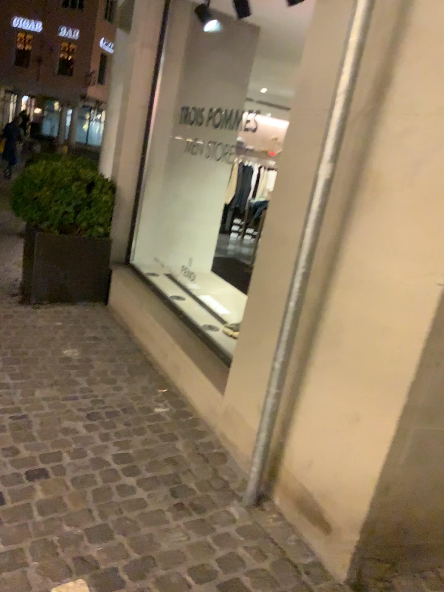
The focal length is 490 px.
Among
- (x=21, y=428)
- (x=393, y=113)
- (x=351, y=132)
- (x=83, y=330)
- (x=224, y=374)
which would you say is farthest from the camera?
(x=83, y=330)

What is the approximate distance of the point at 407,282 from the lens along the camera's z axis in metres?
1.50

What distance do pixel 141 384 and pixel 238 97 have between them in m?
2.89

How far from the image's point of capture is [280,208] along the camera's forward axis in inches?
82.3

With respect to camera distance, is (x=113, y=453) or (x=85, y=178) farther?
(x=85, y=178)

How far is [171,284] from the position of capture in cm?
418

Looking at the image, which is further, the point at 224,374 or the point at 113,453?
the point at 224,374

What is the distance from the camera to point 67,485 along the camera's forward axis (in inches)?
75.6

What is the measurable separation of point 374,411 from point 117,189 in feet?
10.7

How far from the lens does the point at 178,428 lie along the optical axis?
250 cm

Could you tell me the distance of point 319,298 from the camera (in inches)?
72.6

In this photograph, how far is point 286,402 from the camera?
1.92 m

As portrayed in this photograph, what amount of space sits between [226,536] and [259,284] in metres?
1.02

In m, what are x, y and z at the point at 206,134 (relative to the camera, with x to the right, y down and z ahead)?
(-0.14, -1.43, 4.49)

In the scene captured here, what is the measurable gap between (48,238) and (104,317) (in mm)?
765

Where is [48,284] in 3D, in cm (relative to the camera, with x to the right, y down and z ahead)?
(-139, -4, 393)

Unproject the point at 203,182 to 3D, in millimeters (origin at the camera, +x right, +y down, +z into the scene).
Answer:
(-168, -1012, 4613)

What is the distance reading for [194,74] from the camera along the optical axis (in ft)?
14.0

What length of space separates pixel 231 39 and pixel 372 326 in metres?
3.55

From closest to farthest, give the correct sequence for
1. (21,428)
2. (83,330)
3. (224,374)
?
(21,428) → (224,374) → (83,330)

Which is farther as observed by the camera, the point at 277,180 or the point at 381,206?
the point at 277,180

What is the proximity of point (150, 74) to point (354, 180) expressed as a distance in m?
2.94

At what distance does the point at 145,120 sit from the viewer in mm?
4211
